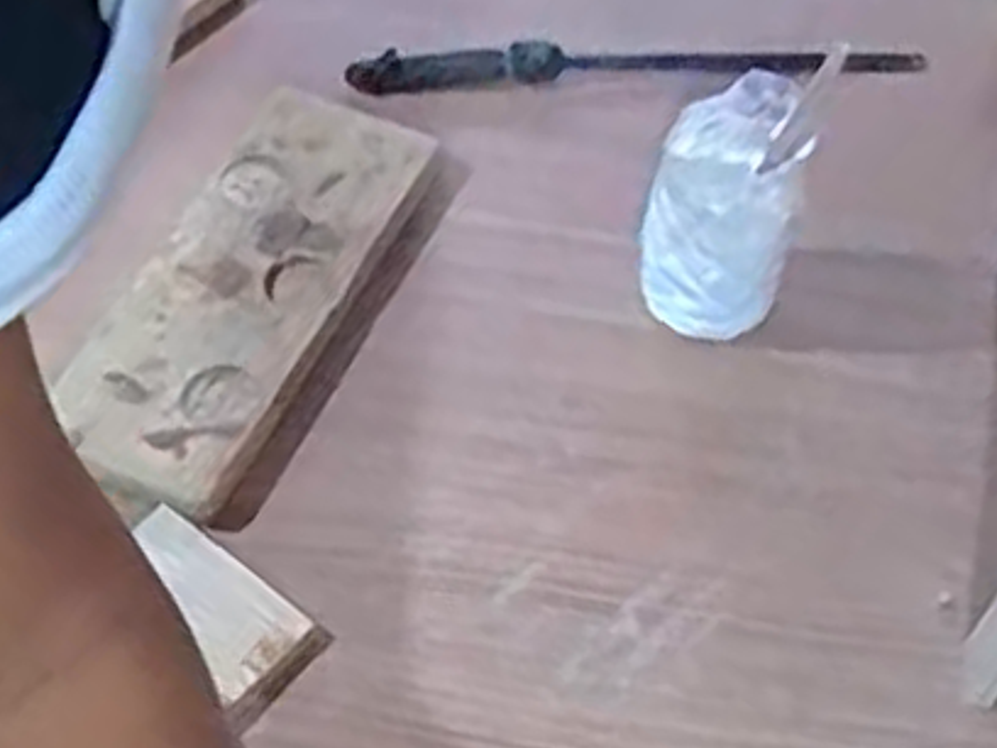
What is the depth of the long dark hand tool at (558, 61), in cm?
77.9
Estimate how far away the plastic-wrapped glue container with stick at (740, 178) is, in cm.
65.7
